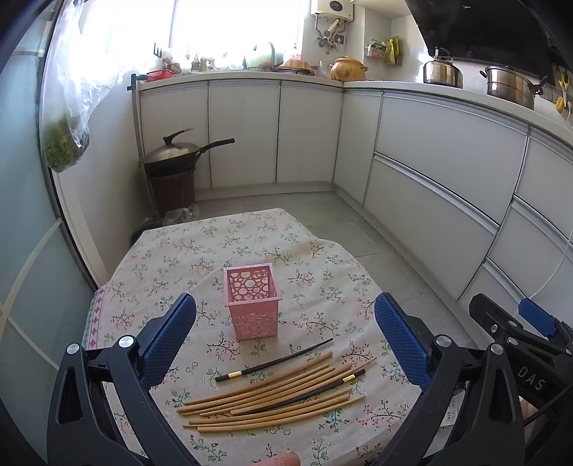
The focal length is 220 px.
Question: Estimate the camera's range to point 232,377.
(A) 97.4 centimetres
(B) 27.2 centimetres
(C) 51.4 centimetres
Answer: (B)

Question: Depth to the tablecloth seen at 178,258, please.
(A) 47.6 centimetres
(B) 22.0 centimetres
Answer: (A)

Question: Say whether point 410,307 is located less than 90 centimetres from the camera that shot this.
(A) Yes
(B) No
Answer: (A)

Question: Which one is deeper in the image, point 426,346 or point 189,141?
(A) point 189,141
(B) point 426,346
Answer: (A)

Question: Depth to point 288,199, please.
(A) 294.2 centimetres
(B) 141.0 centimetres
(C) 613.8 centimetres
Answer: (B)

